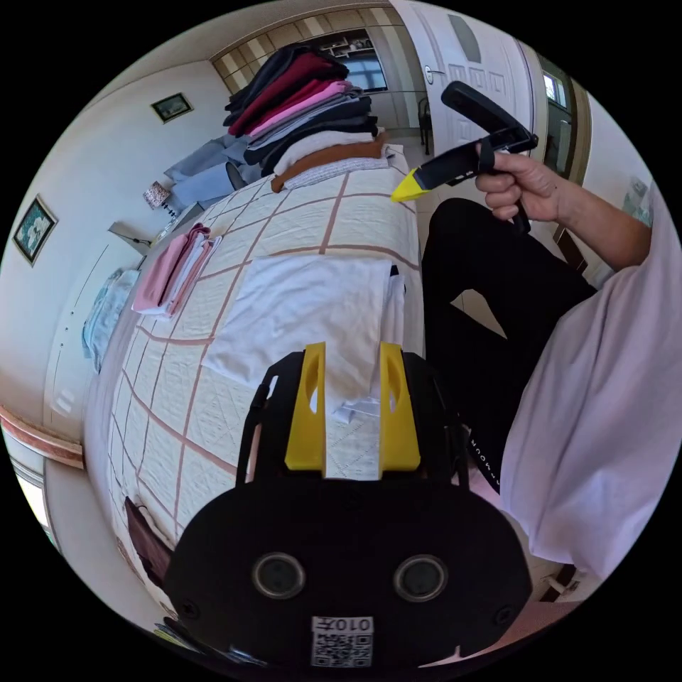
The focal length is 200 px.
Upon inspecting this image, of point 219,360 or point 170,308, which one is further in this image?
point 170,308

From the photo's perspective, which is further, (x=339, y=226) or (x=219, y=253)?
(x=219, y=253)

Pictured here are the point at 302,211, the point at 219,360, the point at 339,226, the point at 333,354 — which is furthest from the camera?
the point at 302,211

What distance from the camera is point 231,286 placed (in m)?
0.420

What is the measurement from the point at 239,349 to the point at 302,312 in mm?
132

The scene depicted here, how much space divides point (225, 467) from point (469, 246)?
2.094ft

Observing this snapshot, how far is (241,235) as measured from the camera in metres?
0.523

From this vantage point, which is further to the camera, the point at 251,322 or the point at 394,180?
the point at 394,180

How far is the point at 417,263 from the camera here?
0.382 metres

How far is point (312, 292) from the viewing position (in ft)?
1.048

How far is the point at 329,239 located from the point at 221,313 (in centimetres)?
28.6

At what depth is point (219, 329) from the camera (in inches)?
14.51

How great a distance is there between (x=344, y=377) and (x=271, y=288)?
228mm

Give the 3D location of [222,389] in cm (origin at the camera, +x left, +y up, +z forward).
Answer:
(21.2, -7.2, 30.7)

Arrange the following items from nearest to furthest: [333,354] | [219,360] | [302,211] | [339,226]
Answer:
[333,354] < [219,360] < [339,226] < [302,211]

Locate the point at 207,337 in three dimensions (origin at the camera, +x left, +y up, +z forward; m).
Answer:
(0.295, 0.022, 0.376)

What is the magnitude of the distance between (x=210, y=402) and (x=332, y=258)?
33.9cm

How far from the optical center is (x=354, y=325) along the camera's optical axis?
27.8 cm

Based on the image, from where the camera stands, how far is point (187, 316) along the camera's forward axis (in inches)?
17.66

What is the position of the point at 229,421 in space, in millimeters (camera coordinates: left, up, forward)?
(183, -118, 279)

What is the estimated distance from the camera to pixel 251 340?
32.3 centimetres

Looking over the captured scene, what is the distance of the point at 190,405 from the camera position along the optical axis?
32.3cm

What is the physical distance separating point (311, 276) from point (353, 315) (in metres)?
0.116
